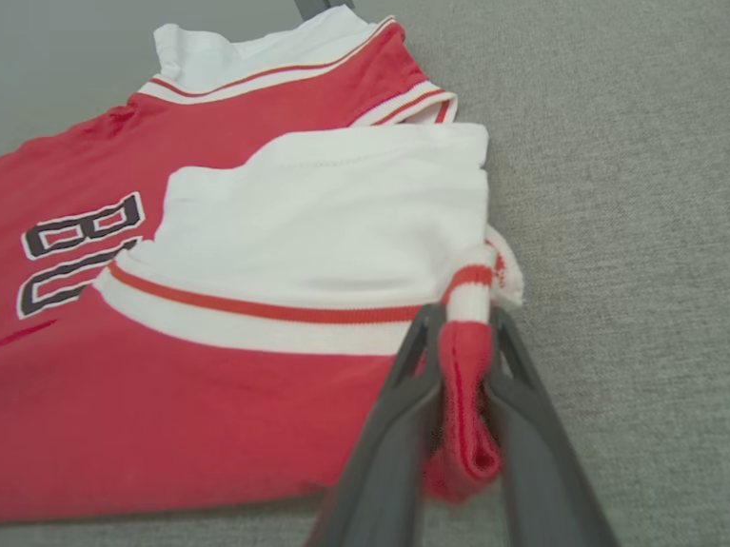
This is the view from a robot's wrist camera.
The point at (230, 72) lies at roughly 28.9 cm from the camera.
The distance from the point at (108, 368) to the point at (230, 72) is 19.5 cm.
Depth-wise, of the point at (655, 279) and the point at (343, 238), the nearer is the point at (655, 279).
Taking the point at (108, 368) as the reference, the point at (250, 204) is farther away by 2.7 cm.
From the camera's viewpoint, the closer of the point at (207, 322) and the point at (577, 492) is the point at (577, 492).
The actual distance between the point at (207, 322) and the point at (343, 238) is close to 4.8 cm.
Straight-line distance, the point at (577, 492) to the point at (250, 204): 15.7 cm.
